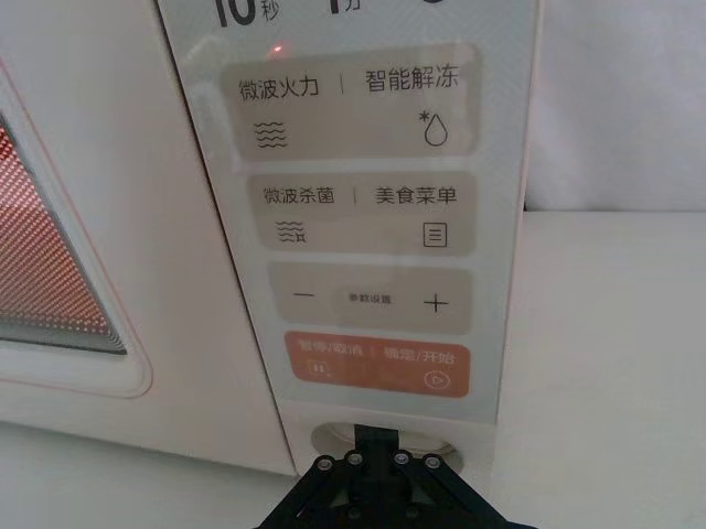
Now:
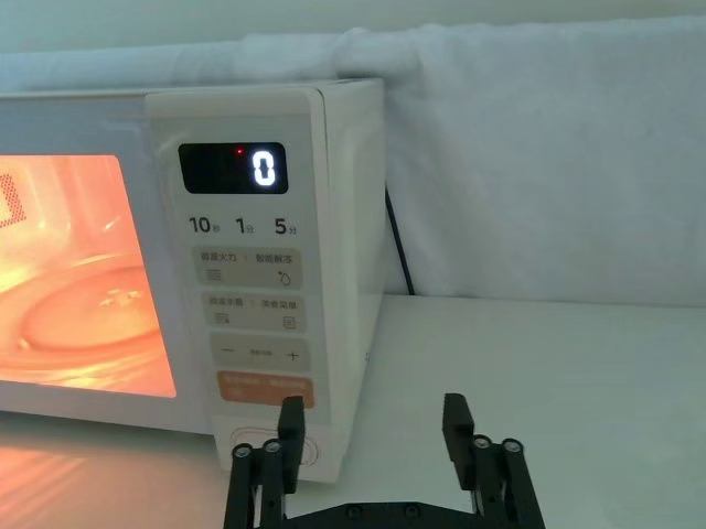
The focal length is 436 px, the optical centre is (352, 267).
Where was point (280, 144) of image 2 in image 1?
out of view
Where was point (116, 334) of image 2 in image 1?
hidden
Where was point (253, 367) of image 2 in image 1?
[353, 325]
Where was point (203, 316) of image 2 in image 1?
[254, 230]
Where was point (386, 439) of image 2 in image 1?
[540, 420]
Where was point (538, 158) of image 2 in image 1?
out of view
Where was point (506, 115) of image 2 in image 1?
out of view
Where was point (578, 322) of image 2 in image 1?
out of view
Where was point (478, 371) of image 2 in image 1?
[656, 314]
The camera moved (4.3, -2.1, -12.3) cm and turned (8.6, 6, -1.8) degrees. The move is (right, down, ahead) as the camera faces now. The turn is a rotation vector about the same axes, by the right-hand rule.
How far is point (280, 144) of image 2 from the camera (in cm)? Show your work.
Same point in image 1: out of view, so can't triangulate
Depth by eye: about 19.5 cm
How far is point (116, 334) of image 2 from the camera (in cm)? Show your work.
Same point in image 1: hidden, so can't triangulate
Depth by eye: about 39.0 cm
